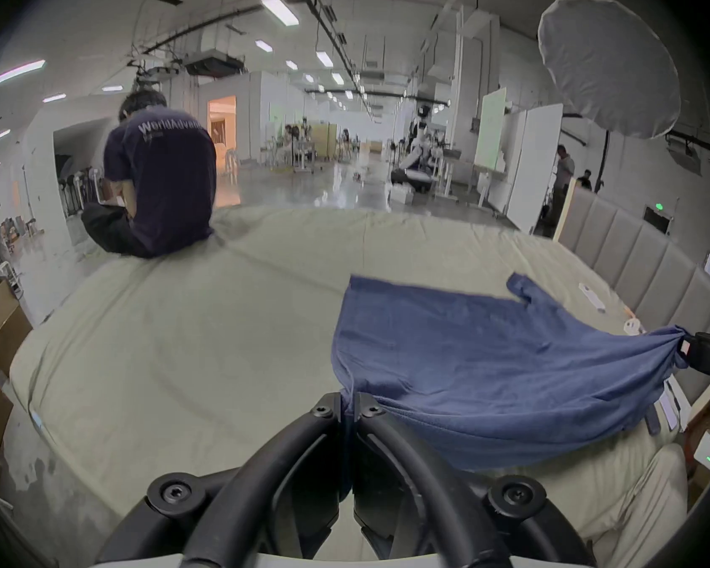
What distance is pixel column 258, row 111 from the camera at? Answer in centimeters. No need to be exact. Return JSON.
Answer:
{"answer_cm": 524}
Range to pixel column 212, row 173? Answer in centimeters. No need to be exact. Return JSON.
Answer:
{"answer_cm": 66}
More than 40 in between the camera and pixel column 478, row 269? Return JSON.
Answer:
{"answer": false}
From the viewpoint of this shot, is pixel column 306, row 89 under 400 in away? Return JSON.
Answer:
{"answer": true}
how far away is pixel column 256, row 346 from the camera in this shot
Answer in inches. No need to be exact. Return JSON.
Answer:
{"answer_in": 14}
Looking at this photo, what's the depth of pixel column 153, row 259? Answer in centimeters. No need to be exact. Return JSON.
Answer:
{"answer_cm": 57}
